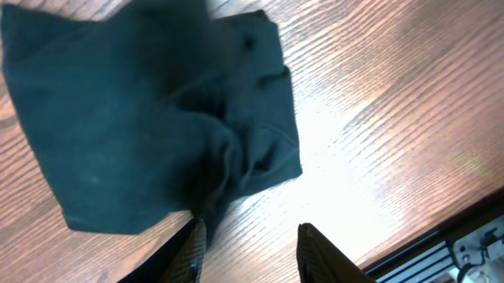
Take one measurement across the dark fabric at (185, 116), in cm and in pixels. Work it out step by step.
Actual size ≈ 20.4 cm
Opposite edges: (21, 123), (293, 113)
Size in pixels = √((293 − 21)² + (123 − 113)²) = 272 px
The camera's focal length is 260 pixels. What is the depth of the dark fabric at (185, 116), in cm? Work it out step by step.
Depth = focal length × actual size ÷ size in pixels = 260 × 20.4 ÷ 272 = 19.5 cm
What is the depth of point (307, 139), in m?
0.229
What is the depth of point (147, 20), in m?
0.170
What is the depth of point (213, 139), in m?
0.209
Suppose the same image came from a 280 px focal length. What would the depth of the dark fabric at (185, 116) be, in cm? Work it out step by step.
Depth = focal length × actual size ÷ size in pixels = 280 × 20.4 ÷ 272 = 21.0 cm
